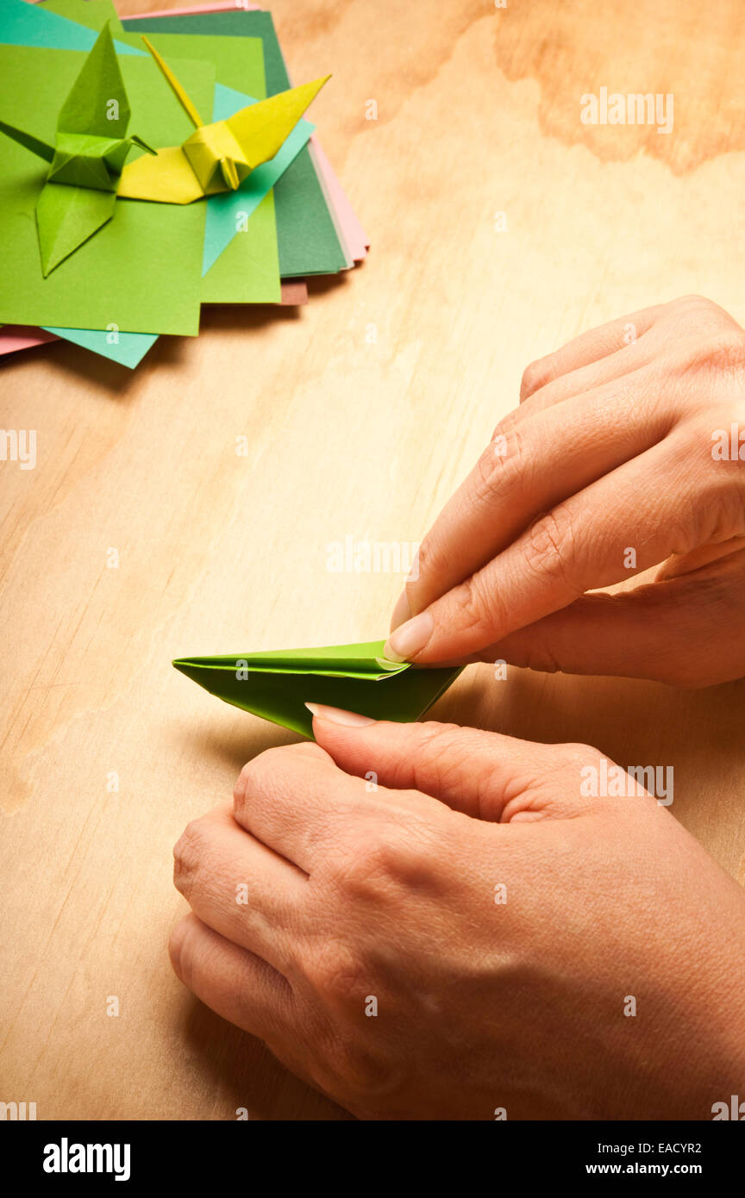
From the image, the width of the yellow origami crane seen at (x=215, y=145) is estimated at 7 cm.
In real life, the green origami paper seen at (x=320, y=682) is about 7 cm long.
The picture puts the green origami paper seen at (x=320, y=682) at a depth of 30 cm.
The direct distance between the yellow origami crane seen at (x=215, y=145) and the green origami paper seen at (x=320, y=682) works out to 17 cm.
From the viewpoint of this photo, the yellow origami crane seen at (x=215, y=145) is 37 cm away.
